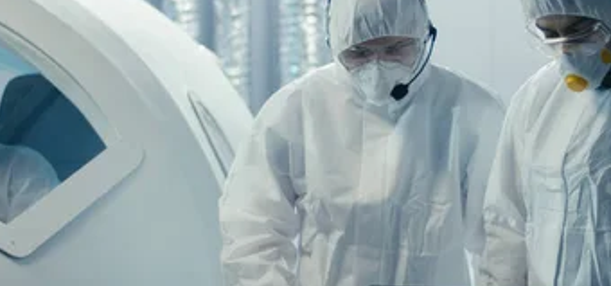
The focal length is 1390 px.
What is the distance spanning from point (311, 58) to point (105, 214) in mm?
3065

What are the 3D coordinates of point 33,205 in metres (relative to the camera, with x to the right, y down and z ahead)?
(-0.58, 0.13, 3.00)

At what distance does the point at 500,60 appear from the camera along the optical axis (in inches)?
230

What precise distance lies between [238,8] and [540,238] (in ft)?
12.9

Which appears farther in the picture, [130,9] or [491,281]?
[130,9]

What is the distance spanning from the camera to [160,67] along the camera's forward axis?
3.57 m

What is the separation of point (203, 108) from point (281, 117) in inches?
29.5

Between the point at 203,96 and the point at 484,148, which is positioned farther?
the point at 203,96

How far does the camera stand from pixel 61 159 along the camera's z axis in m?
3.16

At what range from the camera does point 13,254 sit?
289 cm

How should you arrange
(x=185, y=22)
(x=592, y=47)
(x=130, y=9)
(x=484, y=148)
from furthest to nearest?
(x=185, y=22)
(x=130, y=9)
(x=484, y=148)
(x=592, y=47)

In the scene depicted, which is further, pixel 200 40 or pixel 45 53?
pixel 200 40

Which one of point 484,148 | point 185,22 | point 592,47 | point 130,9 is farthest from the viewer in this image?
point 185,22

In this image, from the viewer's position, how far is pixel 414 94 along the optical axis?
298cm

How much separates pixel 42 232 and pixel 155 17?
119 centimetres

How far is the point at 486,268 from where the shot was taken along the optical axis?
2787 mm

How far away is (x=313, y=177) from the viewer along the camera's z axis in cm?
295

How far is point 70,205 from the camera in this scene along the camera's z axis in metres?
3.02

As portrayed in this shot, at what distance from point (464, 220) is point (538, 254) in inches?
14.5

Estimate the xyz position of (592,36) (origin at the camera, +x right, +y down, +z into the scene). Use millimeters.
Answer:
(521, -193, 2497)

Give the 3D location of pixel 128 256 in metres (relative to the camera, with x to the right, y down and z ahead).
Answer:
(-0.39, 0.25, 3.11)

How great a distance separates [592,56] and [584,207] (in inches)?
10.9

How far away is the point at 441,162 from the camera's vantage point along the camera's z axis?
2950 millimetres
